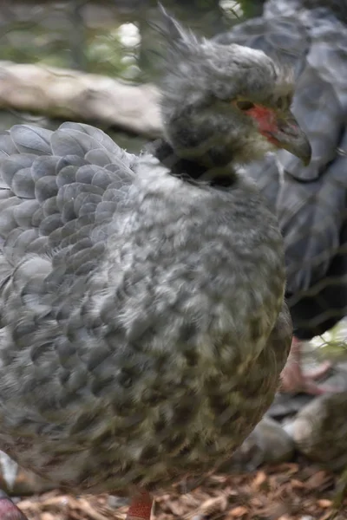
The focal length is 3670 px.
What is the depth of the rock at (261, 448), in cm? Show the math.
Endpoints: (274, 420), (229, 474)
True size ~ 5.9 cm
Apparent size = sqrt((274 - 229)**2 + (474 - 420)**2) = 70 px
Distance from the camera = focal length * true size / apparent size = 3670 * 5.9 / 70 = 309.3 cm
